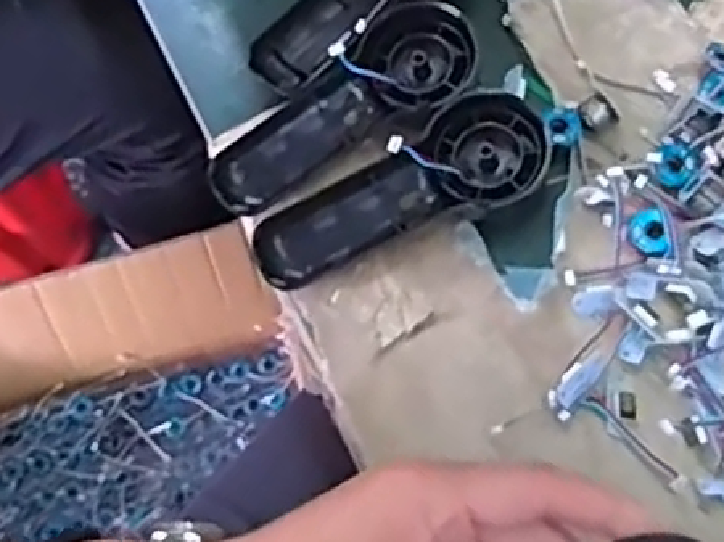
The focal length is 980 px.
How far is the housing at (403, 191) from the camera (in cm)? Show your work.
Edges: (257, 266), (546, 123)
Real span ≈ 15.9 cm
Span in pixels = √((546 - 257)² + (266 - 123)²) = 322 px
Distance from the camera = focal length × real span / span in pixels = 980 × 15.9 / 322 = 48.4 cm
